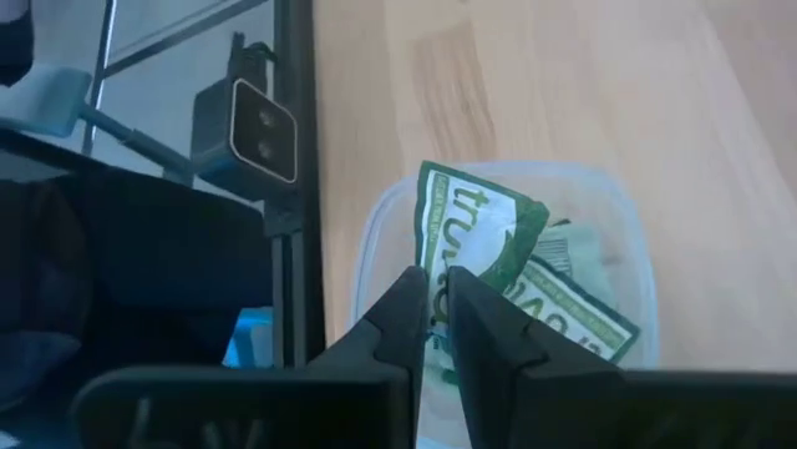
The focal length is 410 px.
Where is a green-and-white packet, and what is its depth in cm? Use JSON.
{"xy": [549, 297], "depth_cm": 11.4}
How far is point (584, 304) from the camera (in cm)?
11.5
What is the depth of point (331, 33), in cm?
24.7
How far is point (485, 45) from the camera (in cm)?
20.1
